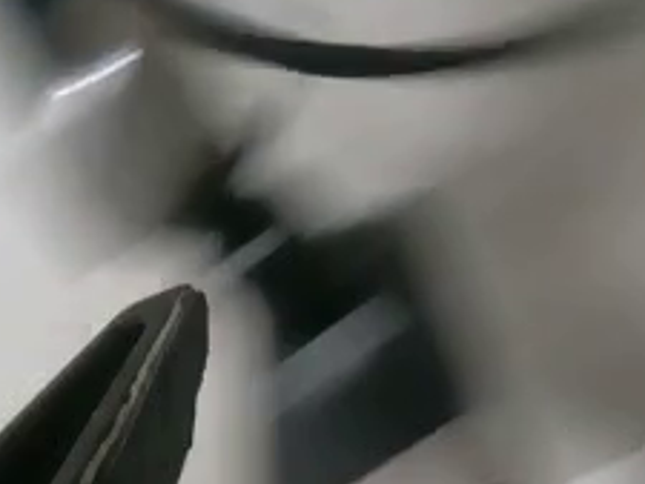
Looking through the camera, the spot at x=365, y=10 is about 26.5 inches away.
The range from the camera to the spot at x=488, y=284 is 31.9 inches.
The spot at x=637, y=190 is at a depth of 29.5 inches.
The distance separating the spot at x=637, y=181 and the spot at x=365, y=10 is roughly 10.2 inches.
In this image, the depth of the spot at x=419, y=373 is roughly 17.8 inches.
The real-world distance between the spot at x=488, y=284 and the spot at x=296, y=4 is approximately 11.4 inches.
The distance from the camera to the spot at x=560, y=104 is 27.8 inches.
The camera sees the spot at x=296, y=4 at a depth of 26.5 inches.
